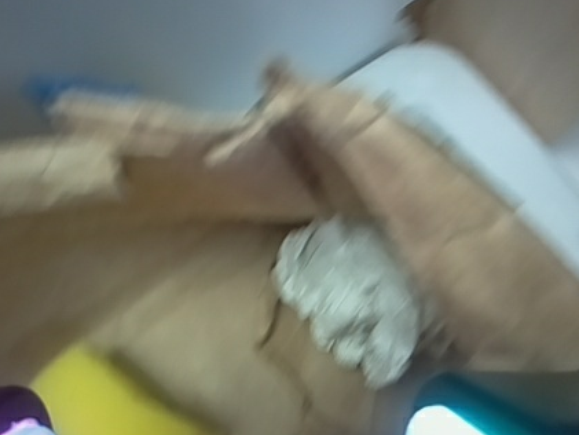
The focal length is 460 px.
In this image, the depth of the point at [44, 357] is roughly 16.2 cm.
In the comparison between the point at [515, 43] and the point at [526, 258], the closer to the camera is the point at [526, 258].
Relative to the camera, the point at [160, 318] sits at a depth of 17.0 cm.
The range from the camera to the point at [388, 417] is 15.9 cm.
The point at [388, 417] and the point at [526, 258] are 10.9 cm apart.
